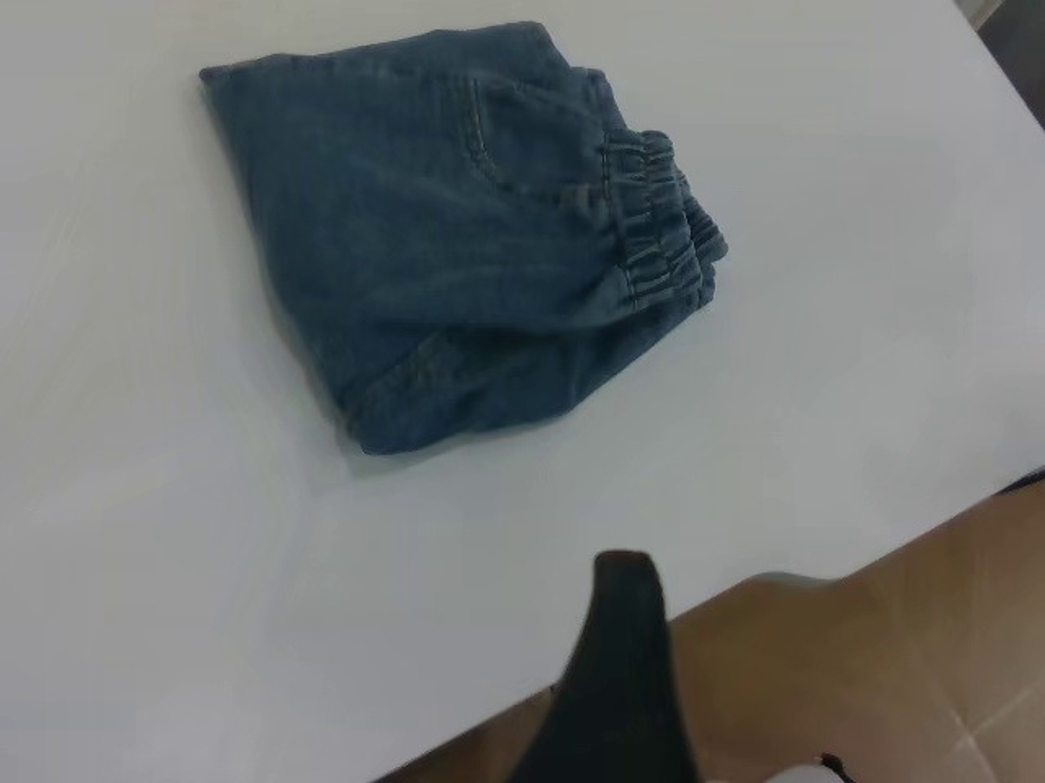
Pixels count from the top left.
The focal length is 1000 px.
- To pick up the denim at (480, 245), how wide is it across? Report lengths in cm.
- 24.8 centimeters
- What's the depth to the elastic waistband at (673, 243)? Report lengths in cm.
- 56.3 centimeters
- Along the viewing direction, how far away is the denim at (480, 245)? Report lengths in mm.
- 553 millimeters
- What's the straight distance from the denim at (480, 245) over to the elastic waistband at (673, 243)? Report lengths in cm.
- 10.8 centimeters
